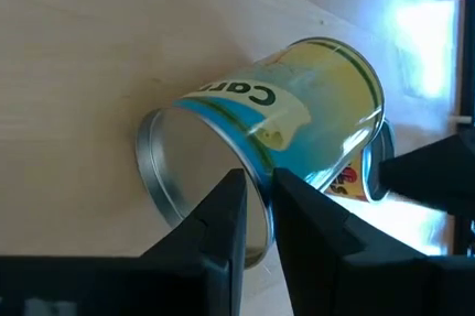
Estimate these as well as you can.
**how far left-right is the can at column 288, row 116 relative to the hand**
Close to 0.5 in to the right.

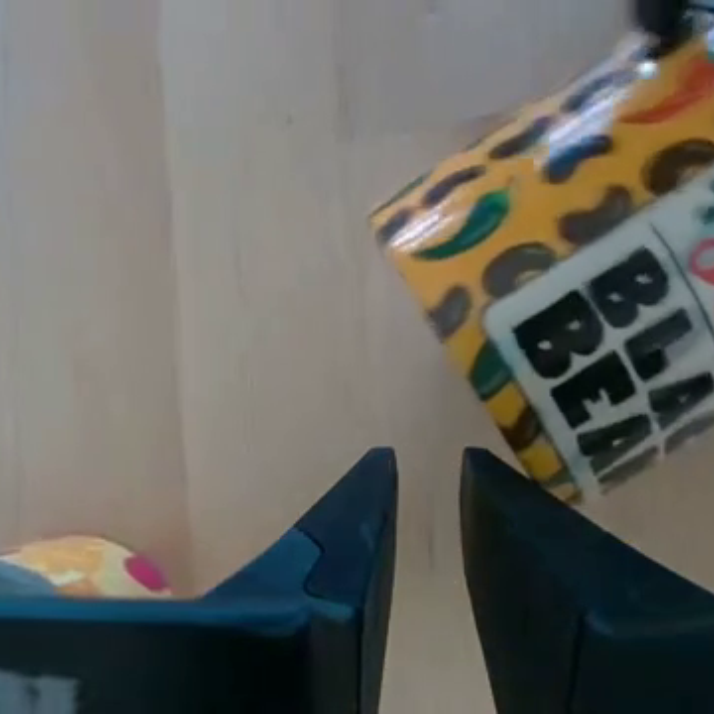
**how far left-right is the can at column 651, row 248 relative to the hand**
Close to 1.0 in to the right.

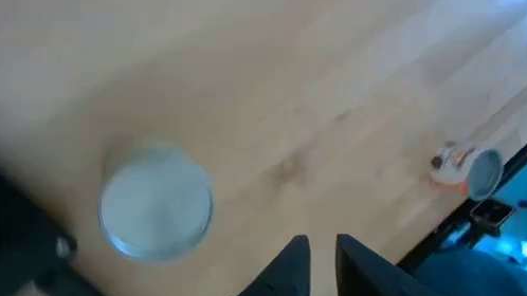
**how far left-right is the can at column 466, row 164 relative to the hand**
Close to 7.9 in to the right.

